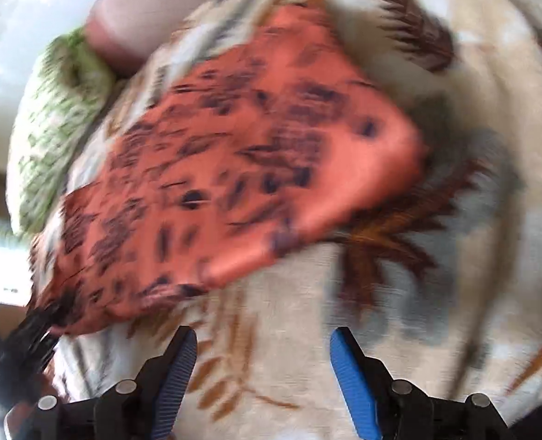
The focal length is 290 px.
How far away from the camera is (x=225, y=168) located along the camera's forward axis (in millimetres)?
205

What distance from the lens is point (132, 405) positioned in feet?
0.194

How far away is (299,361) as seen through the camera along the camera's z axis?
146mm

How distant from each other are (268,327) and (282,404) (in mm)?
49

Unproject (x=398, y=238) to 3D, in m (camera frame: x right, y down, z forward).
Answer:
(0.067, 0.008, 0.138)

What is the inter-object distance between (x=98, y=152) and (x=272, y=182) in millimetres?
487

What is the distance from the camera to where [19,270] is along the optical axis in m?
0.819

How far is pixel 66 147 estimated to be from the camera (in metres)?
0.523

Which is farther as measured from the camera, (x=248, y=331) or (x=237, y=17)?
(x=237, y=17)

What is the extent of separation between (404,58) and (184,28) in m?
0.460

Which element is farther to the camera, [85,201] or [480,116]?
[85,201]

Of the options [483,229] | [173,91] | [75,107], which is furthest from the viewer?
[75,107]

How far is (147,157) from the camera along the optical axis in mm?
292

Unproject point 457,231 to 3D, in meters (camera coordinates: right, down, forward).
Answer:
(0.091, 0.003, 0.116)

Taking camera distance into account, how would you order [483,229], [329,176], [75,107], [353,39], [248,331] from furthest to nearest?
[75,107], [353,39], [248,331], [329,176], [483,229]

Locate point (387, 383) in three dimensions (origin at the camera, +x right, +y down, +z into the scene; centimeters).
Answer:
(3.4, 4.5, 6.6)

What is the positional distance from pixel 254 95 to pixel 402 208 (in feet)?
0.472

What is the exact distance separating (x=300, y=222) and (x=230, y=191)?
2.44 inches

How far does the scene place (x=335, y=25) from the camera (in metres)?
0.230

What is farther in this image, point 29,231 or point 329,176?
point 29,231

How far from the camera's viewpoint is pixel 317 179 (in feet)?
0.505

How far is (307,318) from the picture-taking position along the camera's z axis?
154 mm

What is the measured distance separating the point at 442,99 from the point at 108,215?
353 millimetres
